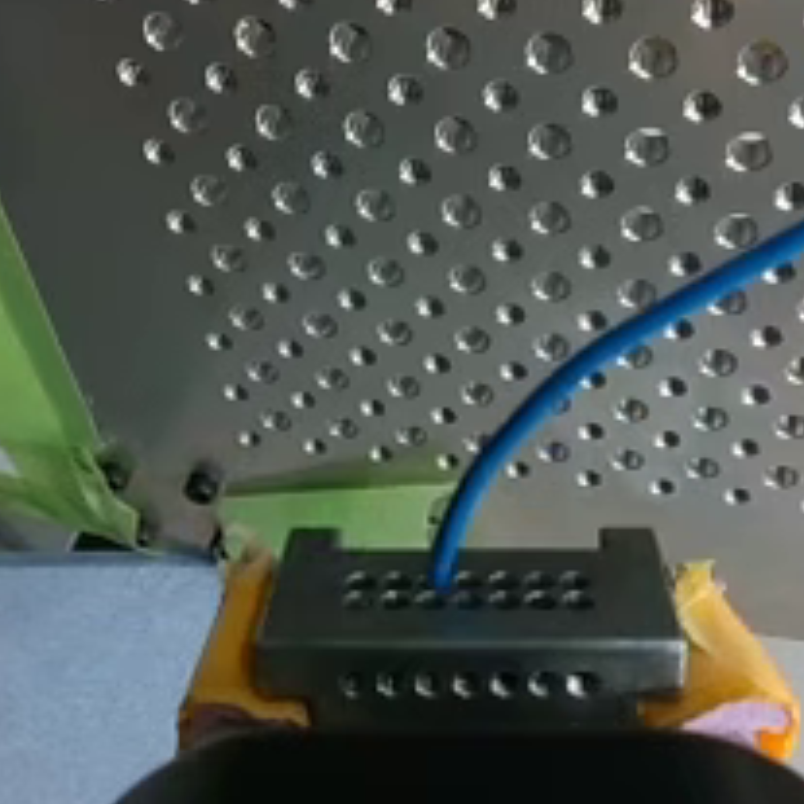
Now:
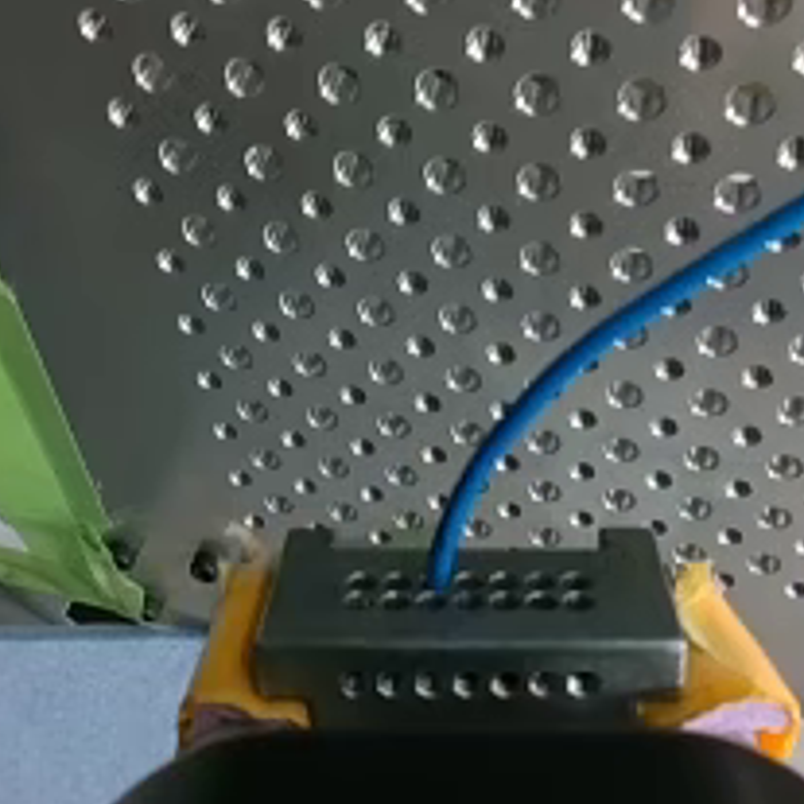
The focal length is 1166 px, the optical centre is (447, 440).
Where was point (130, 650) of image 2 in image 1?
[123, 577]
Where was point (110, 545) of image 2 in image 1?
[103, 467]
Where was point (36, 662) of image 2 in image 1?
[28, 590]
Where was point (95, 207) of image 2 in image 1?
[78, 93]
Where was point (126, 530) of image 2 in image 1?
[118, 448]
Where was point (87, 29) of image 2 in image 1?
out of view
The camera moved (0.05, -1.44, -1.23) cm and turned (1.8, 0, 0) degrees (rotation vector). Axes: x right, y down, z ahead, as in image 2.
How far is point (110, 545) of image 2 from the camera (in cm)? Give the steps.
Match in image 1: (103, 467)
Lens distortion: small
Corrected for the turn = (103, 467) rotated by (-1.8, 0, 0) degrees = (103, 504)
Parallax in y = 504 − 545 = -41 px
Pixels from centre = 504 − 440 = 64 px
Depth = (focal length × move down − pixels from centre × move ahead) / parallax = (1166 × (-1.44) − 64 × (-1.23)) / (-41) = (-1679.04 − (-78.72)) / (-41) = -1600.32 / (-41) = 39.0 cm
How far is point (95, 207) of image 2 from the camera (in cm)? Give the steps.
Match in image 1: (78, 93)
Lens distortion: small
Corrected for the turn = (78, 93) rotated by (-1.8, 0, 0) degrees = (81, 133)
Parallax in y = 133 − 207 = -74 px
Pixels from centre = 133 − 440 = -307 px
Depth = (focal length × move down − pixels from centre × move ahead) / parallax = (1166 × (-1.44) − (-307) × (-1.23)) / (-74) = (-1679.04 − 377.61) / (-74) = -2056.65 / (-74) = 27.8 cm
